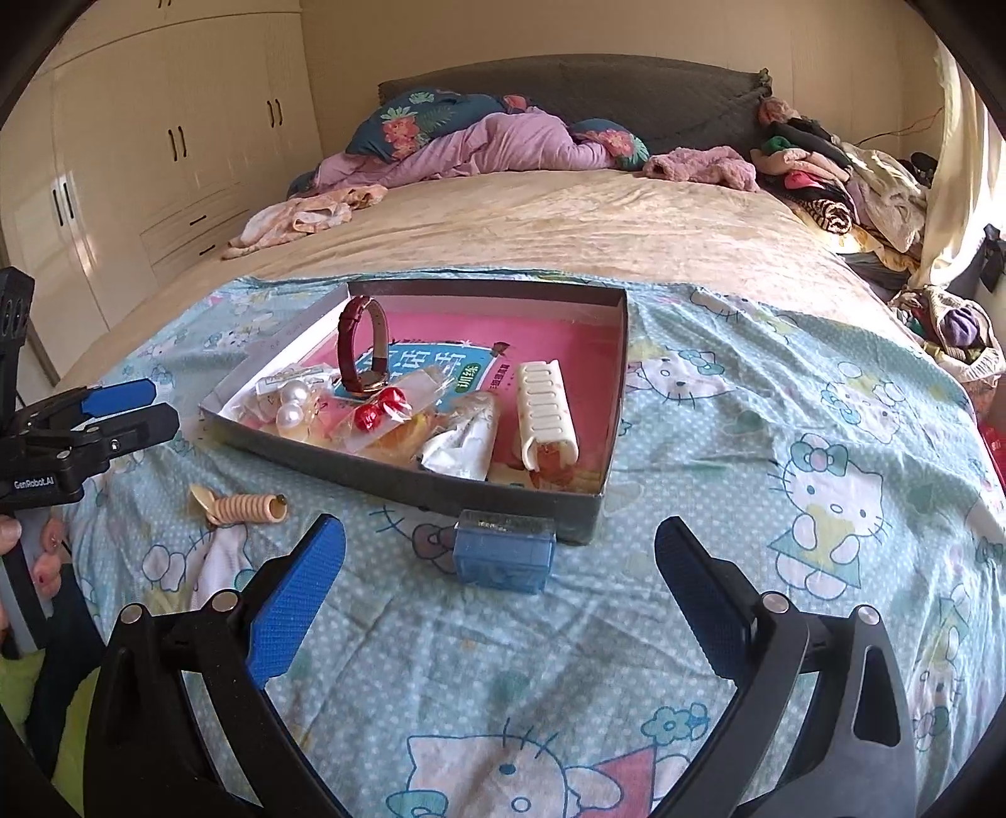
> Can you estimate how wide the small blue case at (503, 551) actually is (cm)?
The real-world width of the small blue case at (503, 551) is close to 4.2 centimetres.
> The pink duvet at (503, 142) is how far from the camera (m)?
In camera coordinates, the pink duvet at (503, 142) has a depth of 1.173 metres.
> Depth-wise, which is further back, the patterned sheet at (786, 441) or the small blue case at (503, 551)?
Between the patterned sheet at (786, 441) and the small blue case at (503, 551), the object deeper in the scene is the patterned sheet.
